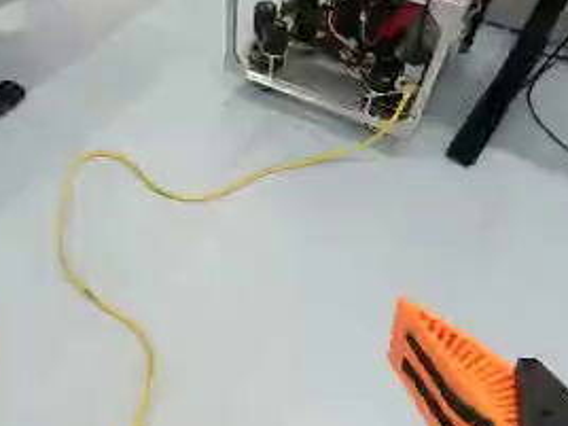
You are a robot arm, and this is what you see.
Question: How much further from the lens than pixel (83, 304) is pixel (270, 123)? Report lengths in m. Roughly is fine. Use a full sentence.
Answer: How much farther pixel (270, 123) is than pixel (83, 304) from the camera: 0.3 meters.

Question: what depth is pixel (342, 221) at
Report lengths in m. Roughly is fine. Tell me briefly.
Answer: The camera's distance to pixel (342, 221) comes out to 1.2 meters.

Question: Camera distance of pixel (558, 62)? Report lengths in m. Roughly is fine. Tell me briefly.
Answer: The depth of pixel (558, 62) is 1.5 meters.

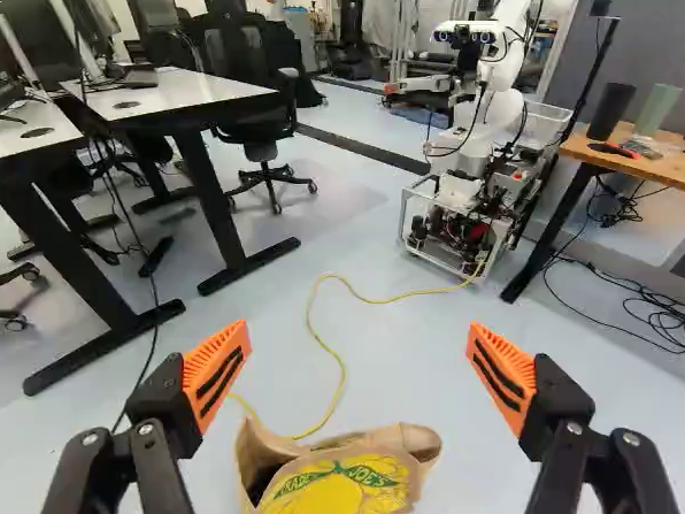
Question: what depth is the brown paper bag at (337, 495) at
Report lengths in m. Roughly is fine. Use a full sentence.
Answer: The camera's distance to the brown paper bag at (337, 495) comes out to 0.6 meters.

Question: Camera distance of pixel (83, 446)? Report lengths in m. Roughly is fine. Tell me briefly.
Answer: The depth of pixel (83, 446) is 0.1 meters.

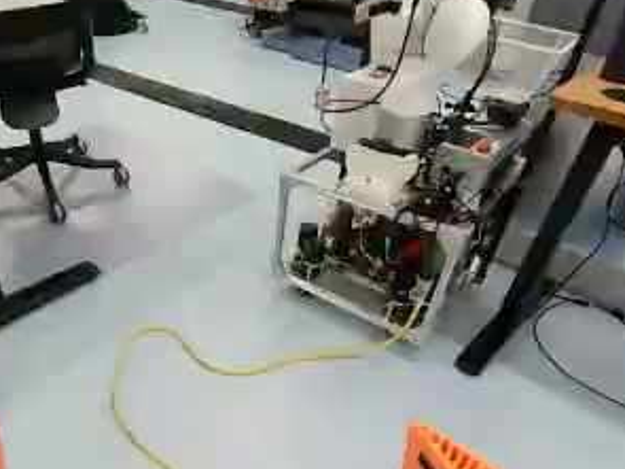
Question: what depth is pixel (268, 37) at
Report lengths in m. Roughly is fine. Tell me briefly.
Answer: The camera's distance to pixel (268, 37) comes out to 4.6 meters.

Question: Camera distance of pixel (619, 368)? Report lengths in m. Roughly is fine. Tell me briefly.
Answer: The depth of pixel (619, 368) is 1.5 meters.

